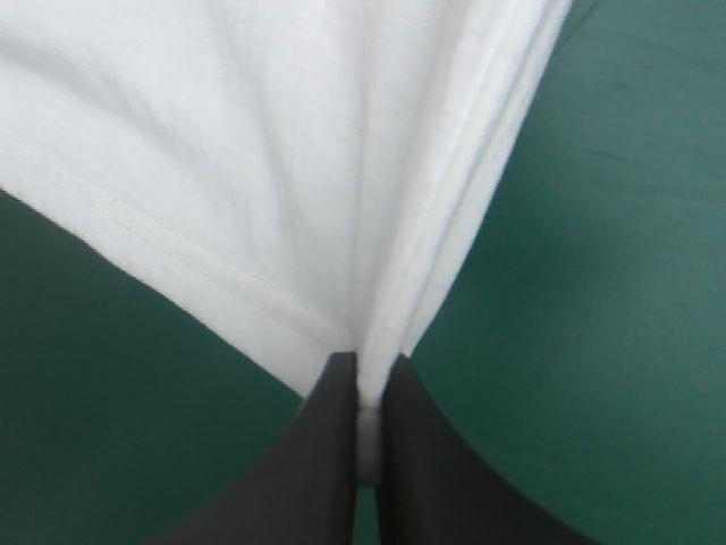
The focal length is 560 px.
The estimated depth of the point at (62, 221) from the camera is 23 cm.
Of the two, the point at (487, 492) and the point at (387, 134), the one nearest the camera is the point at (487, 492).
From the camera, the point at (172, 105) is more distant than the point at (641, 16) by 4 cm.
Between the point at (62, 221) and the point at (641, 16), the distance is 22 cm.
